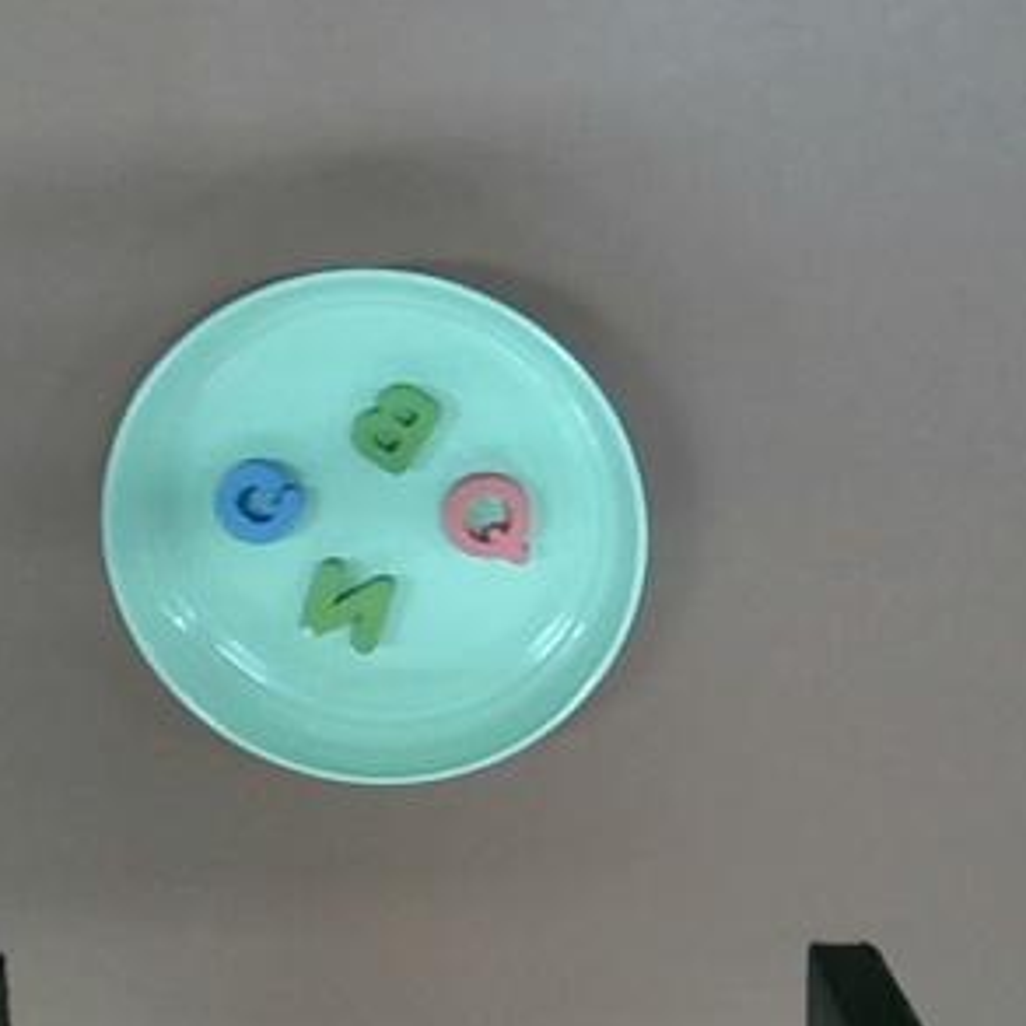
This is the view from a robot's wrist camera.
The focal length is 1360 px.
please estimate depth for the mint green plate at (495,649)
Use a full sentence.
The distance between the lens and the mint green plate at (495,649) is 20.7 in.

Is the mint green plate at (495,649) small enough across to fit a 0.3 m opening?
Yes.

